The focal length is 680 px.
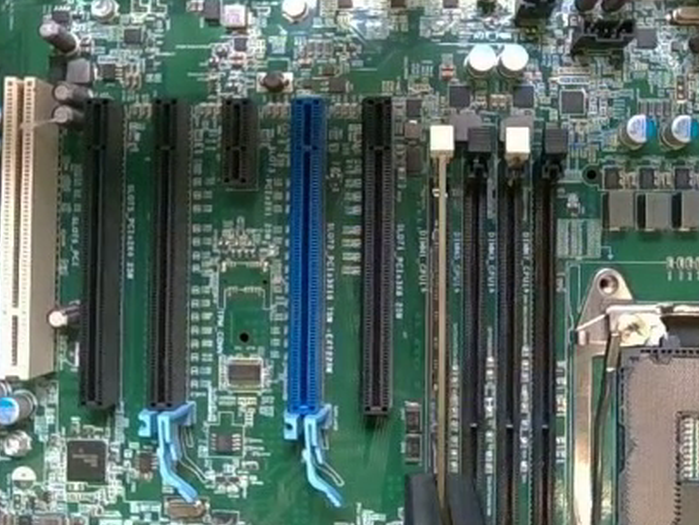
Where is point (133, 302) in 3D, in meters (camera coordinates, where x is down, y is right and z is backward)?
(0.012, -0.065, -0.208)

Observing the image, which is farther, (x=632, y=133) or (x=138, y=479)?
(x=138, y=479)

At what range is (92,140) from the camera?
202 millimetres

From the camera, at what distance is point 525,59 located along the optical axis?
0.627 feet

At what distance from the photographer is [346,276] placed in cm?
20.4

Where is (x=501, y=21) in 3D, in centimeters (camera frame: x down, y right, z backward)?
(-7.3, 4.6, -19.9)

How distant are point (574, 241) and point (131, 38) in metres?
0.148

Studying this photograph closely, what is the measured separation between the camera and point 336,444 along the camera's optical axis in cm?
20.4

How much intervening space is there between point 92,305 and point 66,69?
7.3cm

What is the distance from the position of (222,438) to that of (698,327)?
14.4cm

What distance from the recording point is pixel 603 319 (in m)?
0.196

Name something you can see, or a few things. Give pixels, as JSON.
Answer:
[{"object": "ram", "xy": [438, 319]}]

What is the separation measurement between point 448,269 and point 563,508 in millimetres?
78

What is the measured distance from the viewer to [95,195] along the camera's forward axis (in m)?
0.203

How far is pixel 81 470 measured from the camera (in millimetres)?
210

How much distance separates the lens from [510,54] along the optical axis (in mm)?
191
